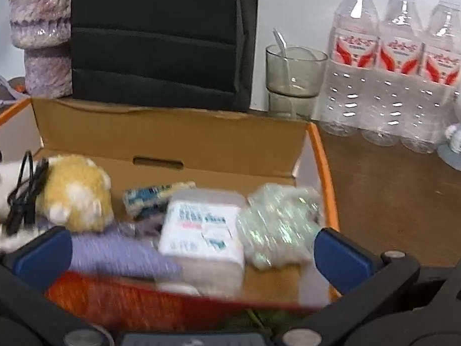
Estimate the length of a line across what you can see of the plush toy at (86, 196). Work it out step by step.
True span ≈ 5.4 cm
Edge pixels: (45, 184), (111, 204)
Span in the image = √((111 - 45)² + (204 - 184)²) = 69 px
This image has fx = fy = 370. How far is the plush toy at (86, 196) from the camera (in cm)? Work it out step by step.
Distance = focal length × true span / span in the image = 370 × 5.4 / 69 = 29.0 cm
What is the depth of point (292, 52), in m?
0.52
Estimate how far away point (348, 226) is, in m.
0.34
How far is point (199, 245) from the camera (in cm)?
25.6
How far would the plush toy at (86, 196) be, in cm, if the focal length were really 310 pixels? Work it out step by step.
Distance = focal length × true span / span in the image = 310 × 5.4 / 69 = 24.3 cm
